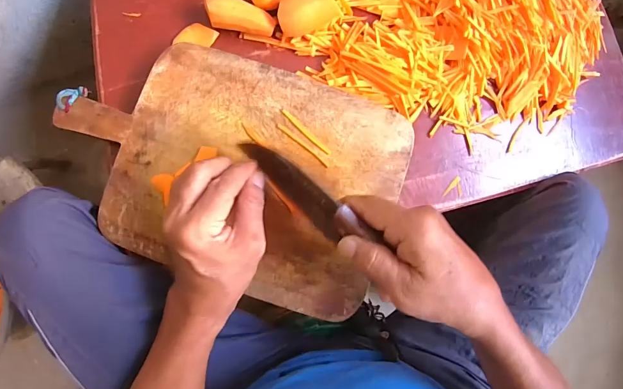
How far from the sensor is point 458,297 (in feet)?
0.871

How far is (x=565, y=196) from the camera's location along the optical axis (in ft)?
1.393

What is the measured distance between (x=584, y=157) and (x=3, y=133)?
1.279m

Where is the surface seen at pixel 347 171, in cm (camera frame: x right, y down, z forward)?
(3.7, -2.4, 40.6)

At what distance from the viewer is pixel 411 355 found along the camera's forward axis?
0.426 metres

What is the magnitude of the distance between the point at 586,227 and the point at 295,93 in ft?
1.295

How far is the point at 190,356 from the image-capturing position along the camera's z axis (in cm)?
31.9

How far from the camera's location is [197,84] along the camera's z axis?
391mm

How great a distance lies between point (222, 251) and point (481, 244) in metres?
0.345

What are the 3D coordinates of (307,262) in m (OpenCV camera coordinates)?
(-0.004, 0.069, 0.395)

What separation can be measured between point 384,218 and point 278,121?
0.555 ft

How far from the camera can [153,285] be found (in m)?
0.367

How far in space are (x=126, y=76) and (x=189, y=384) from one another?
347mm

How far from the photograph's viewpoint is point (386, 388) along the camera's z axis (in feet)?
1.058

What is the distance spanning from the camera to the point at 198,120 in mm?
388

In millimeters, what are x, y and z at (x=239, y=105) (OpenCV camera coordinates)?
(-74, -93, 396)

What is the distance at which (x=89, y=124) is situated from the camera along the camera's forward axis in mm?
371

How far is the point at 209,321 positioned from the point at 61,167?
64.3cm
